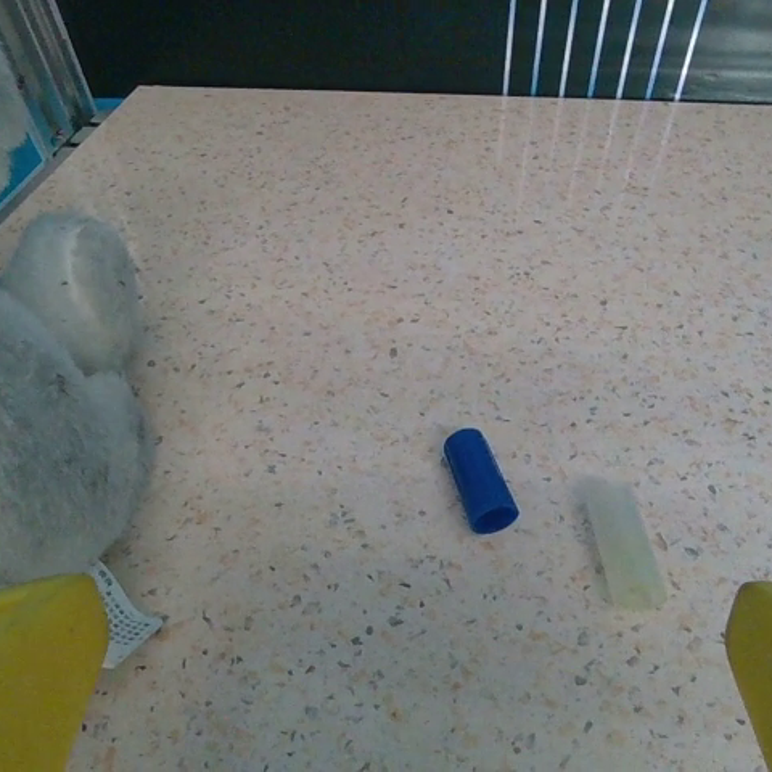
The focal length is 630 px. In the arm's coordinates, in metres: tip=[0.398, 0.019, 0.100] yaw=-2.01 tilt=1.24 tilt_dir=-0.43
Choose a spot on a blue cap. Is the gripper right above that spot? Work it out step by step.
Blue cap: pixel (491, 510)
Spot straight below the gripper: (414, 764)
Error right in the image: about 0.024 m
Error up in the image: about 0.069 m
Image right, in the arm's axes = (cos(yaw), sin(yaw)) = (cos(-2.01), sin(-2.01)) = (-0.425, -0.905)
Image up, in the arm's axes = (-sin(yaw), cos(yaw)) = (0.905, -0.425)
Move = error right * image right + error up * image up = 0.024 * (-0.425, -0.905) + 0.069 * (0.905, -0.425) = (0.052, -0.051) m
Goal = tip + move = (0.398, 0.019) + (0.052, -0.051) = (0.450, -0.032) m
Length of the move = sqrt(0.052^2 + (-0.051)^2) = 0.073 m
Lined up (within 0.02 m)? 0.073 >= 0.02, so no
